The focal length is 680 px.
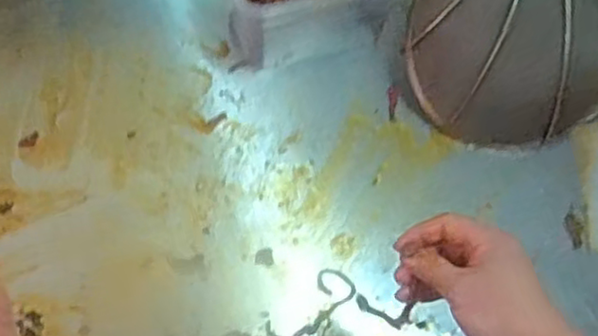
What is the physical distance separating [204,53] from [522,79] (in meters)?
0.387

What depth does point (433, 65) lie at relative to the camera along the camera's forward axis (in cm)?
83.3

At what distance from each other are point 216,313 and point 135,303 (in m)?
0.093

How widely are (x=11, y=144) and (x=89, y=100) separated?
0.108 metres

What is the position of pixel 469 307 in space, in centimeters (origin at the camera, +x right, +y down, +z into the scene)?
(11.6, 9.6, 46.8)

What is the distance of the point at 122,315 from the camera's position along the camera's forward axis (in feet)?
2.449

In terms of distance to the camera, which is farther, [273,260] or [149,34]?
[149,34]

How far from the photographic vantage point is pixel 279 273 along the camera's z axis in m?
0.783

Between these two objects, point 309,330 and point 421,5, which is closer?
point 309,330

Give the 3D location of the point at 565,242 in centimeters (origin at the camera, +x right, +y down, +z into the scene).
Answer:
(31.3, 9.0, 82.2)

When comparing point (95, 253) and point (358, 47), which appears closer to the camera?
point (95, 253)

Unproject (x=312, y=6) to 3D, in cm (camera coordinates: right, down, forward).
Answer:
(1.4, -18.8, 82.1)

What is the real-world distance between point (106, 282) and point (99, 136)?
0.593 ft

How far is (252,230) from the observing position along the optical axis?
0.799 metres

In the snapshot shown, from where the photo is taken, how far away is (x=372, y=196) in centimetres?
83.5

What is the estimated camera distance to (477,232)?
49.2 cm

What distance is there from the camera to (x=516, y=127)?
0.838 m

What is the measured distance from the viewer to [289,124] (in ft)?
2.851

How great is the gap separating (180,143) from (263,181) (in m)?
0.113

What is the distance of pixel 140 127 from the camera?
0.828 m

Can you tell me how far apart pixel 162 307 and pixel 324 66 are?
14.77 inches
